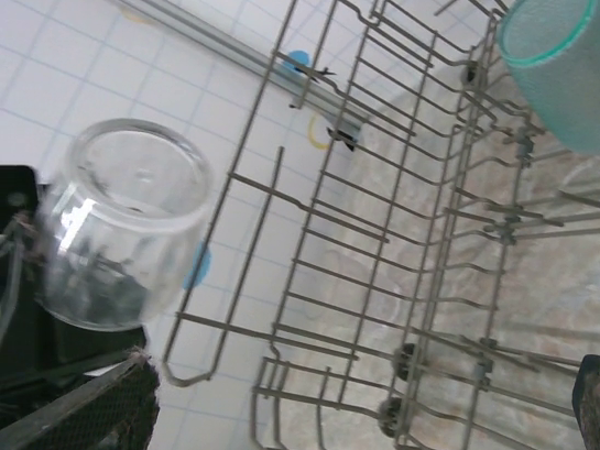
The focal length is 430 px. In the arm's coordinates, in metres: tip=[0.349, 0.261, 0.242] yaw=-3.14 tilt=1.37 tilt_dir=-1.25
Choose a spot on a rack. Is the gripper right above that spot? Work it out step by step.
Rack: pixel (447, 382)
Spot straight below the gripper: right of the picture
Offset right in the picture ≈ -0.205 m
Offset up in the picture ≈ 0.121 m
Picture right, in the arm's axes = (cos(yaw), sin(yaw)) = (cos(-3.14), sin(-3.14)) = (-1.000, -0.002)
Picture up, in the arm's axes = (-sin(yaw), cos(yaw)) = (0.002, -1.000)
Move = offset right × picture right + offset up × picture up = -0.205 × (-1.000, -0.002) + 0.121 × (0.002, -1.000) = (0.205, -0.121) m
New position = tip + move = (0.349, 0.261) + (0.205, -0.121) = (0.554, 0.140) m
Distance to move = √(0.205² + (-0.121)²) = 0.238 m
Lined up (within 0.02 m)? 0.238 ≥ 0.02, so no
